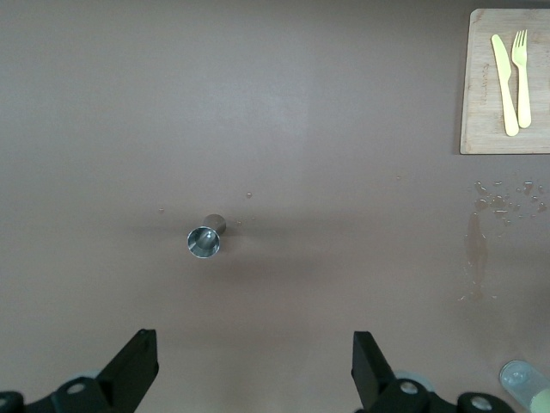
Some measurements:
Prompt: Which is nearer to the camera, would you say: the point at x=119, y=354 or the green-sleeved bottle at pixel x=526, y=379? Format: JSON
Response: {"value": "point at x=119, y=354"}

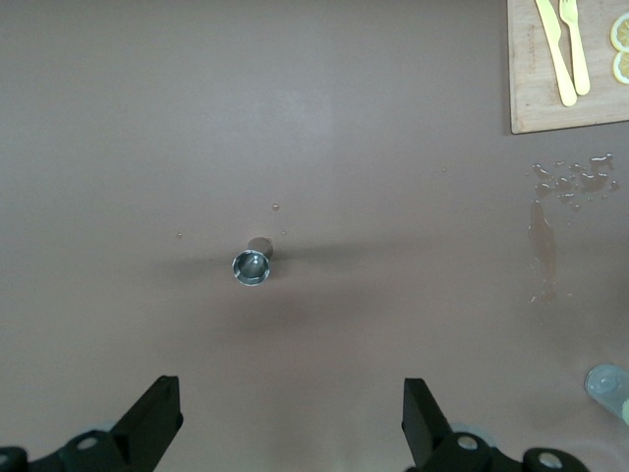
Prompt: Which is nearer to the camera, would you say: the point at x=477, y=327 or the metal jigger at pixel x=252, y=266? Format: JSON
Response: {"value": "metal jigger at pixel x=252, y=266"}

